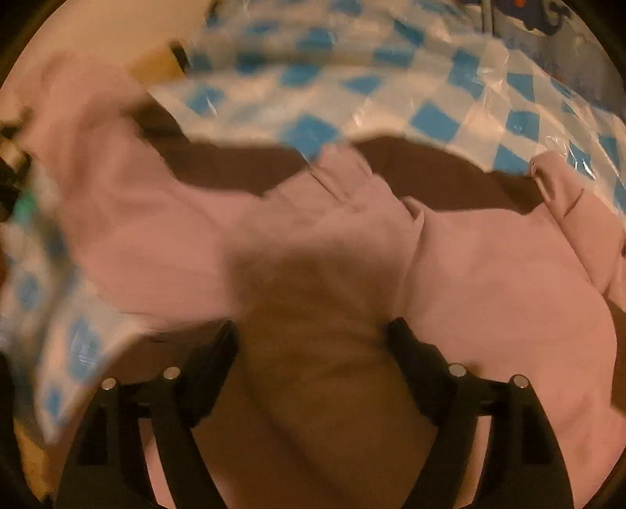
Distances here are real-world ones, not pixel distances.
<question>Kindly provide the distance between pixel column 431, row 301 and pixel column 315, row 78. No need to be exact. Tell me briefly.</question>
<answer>Best guess: 34 cm.</answer>
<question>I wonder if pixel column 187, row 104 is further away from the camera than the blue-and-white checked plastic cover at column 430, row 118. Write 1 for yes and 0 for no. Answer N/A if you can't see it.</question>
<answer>1</answer>
